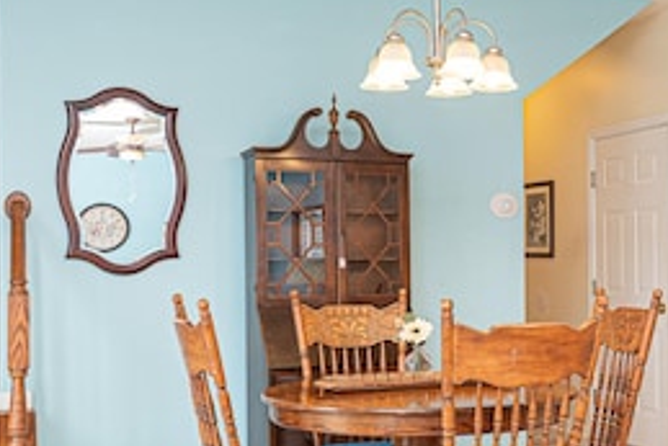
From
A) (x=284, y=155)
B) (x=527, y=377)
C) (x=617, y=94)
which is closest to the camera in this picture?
(x=527, y=377)

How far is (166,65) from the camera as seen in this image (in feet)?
15.1

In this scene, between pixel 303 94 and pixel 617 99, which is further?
pixel 617 99

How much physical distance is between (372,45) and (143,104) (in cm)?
115

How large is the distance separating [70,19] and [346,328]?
6.22 feet

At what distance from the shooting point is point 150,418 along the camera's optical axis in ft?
14.8

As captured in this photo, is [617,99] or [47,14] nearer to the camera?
[47,14]

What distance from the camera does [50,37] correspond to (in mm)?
4452

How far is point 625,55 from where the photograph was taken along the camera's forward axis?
6.06 m

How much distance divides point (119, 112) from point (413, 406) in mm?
2332

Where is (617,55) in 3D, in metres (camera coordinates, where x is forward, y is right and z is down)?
(6.13, 1.82, -1.08)

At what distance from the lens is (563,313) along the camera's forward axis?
663cm

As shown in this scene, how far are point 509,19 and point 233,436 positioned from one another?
3.07 meters

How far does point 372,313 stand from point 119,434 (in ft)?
4.66

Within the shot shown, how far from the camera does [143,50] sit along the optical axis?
4577 millimetres

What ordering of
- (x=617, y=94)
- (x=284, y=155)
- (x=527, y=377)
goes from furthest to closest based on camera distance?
1. (x=617, y=94)
2. (x=284, y=155)
3. (x=527, y=377)

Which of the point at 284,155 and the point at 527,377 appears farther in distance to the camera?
the point at 284,155

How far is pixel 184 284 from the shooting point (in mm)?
4579

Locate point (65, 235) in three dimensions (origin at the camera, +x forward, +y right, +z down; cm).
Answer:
(444, -116, 6)

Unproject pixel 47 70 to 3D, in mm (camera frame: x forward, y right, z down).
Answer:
(4448, -1230, -658)

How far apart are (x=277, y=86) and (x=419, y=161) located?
0.80 metres

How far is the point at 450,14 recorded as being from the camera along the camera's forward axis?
4.95 metres

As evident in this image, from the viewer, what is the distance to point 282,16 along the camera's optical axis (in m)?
4.77
